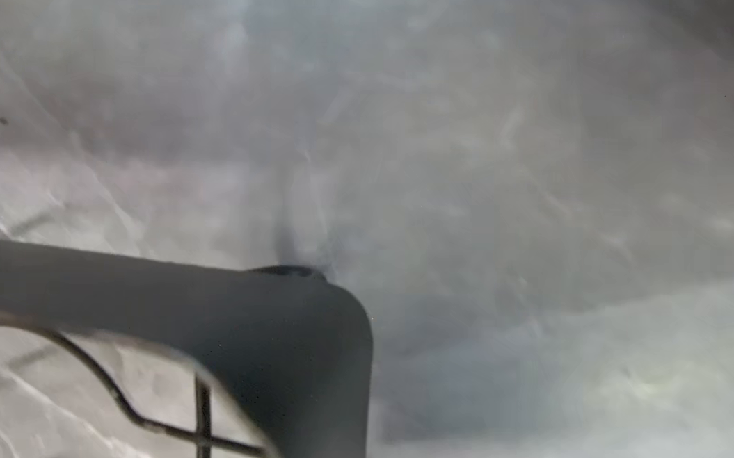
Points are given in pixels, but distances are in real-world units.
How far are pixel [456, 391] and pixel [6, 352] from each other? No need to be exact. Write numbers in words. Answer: thirteen centimetres
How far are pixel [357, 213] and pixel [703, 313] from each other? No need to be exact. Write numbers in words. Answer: seven centimetres
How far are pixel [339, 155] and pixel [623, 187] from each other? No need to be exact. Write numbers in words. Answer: six centimetres
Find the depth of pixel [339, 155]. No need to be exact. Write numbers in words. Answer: eleven centimetres
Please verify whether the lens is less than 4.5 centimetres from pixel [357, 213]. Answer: no
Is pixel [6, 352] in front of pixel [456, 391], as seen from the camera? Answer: no
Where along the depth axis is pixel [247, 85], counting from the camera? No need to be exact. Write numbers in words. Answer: eleven centimetres
